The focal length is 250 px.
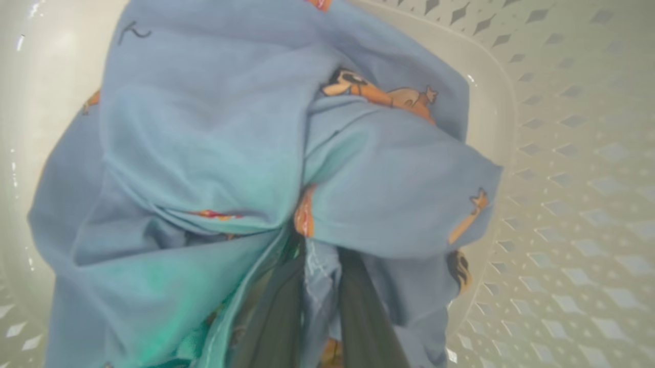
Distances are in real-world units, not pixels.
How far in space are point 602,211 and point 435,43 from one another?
0.081 m

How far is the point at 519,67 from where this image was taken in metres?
0.088

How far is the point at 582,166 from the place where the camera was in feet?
0.267

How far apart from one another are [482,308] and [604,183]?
0.072m

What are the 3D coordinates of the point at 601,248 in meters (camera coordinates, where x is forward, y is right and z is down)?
(0.078, 0.091, 0.024)

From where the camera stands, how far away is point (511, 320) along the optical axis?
0.103m

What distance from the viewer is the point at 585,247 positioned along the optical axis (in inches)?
3.24

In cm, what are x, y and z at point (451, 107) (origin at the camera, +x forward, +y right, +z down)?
(8.9, 4.4, -2.5)

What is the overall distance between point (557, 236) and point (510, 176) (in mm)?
27

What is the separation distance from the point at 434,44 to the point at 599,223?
0.083 meters

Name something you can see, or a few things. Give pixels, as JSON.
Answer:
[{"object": "clothes", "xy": [215, 154]}, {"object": "basket", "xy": [563, 154]}]

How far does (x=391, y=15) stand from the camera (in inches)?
3.57

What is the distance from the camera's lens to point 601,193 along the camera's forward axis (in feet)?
0.254

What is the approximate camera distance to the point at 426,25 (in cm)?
9.1

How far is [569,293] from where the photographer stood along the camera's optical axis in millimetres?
86
